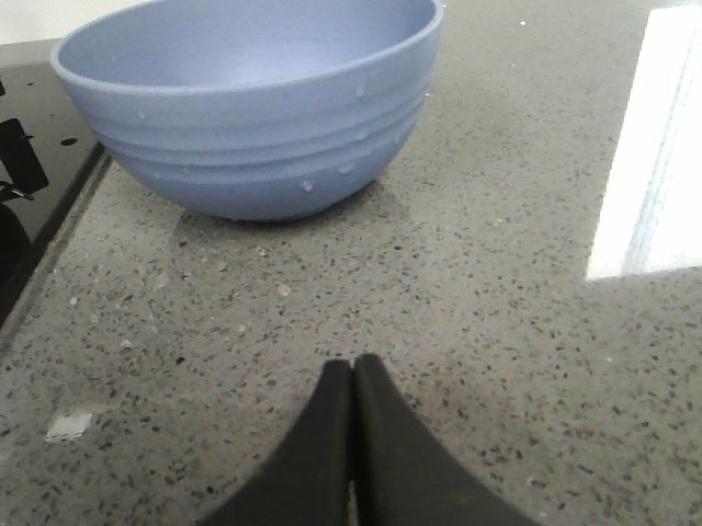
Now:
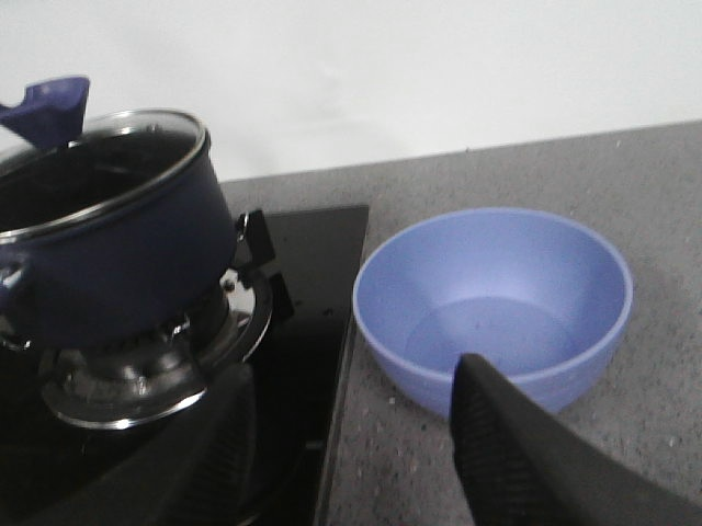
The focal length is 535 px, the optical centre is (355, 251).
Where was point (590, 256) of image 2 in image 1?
[400, 13]
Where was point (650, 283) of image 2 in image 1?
[476, 98]
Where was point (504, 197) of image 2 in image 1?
hidden
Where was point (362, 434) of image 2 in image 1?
[89, 260]
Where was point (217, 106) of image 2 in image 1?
out of view
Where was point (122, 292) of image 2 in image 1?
out of view
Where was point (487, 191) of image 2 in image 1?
hidden
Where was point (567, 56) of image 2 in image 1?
out of view
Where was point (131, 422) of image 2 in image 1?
out of view
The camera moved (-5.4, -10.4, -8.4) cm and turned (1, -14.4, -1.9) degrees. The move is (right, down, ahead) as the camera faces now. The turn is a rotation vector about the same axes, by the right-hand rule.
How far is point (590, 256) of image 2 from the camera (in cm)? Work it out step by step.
In image 1: (400, 13)
Lens distortion: small
Without the rotation = (400, 13) rotated by (-1, 14.4, 1.9) degrees = (549, 15)
Parallax in y = 15 - 256 = -241 px
Pixels from centre = 15 - 251 = -236 px
Depth = (focal length × move down - pixels from centre × move ahead) / parallax = (535 × (-10.4) - (-236) × (-8.4)) / (-241) = (-5564 - 1982.4) / (-241) = -7546.4 / (-241) = 31.3 cm
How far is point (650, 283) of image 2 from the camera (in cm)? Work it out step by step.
In image 1: (476, 98)
Lens distortion: small
Without the rotation = (476, 98) rotated by (-1, 14.4, 1.9) degrees = (634, 101)
Parallax in y = 101 - 283 = -182 px
Pixels from centre = 101 - 251 = -150 px
Depth = (focal length × move down - pixels from centre × move ahead) / parallax = (535 × (-10.4) - (-150) × (-8.4)) / (-182) = (-5564 - 1260) / (-182) = -6824 / (-182) = 37.5 cm
